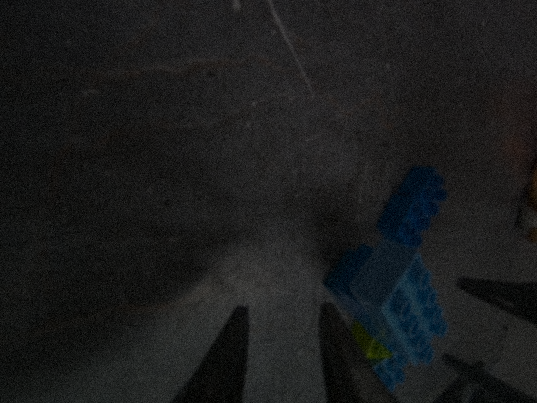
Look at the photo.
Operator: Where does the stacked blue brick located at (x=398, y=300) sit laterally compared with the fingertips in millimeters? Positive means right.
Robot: 52
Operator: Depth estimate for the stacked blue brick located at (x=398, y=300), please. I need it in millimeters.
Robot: 103
